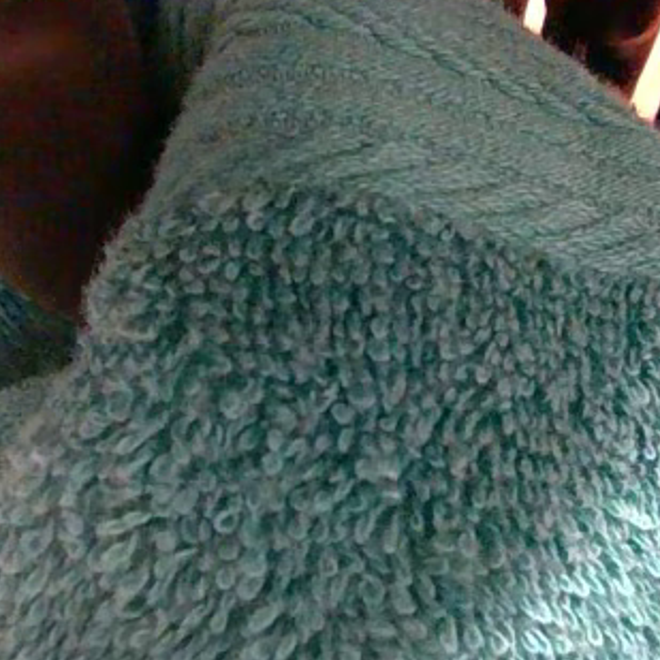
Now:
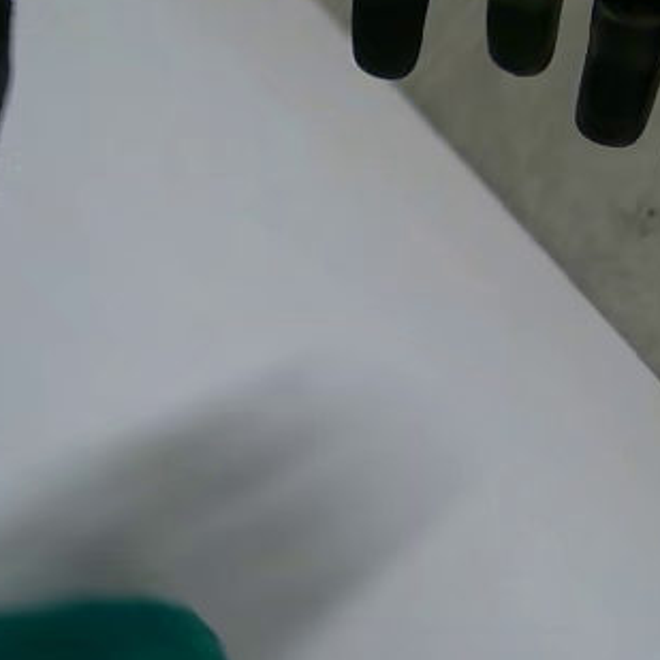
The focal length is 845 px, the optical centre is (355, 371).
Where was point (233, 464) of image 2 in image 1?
out of view
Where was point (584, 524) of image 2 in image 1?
out of view
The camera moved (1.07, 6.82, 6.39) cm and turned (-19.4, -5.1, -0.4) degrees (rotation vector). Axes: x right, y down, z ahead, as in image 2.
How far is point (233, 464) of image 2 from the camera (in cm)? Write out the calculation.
Match in image 1: out of view, so can't triangulate
Estimated depth ≈ 31.5 cm
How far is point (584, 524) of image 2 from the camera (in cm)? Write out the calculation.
Match in image 1: out of view, so can't triangulate
Estimated depth ≈ 43.4 cm
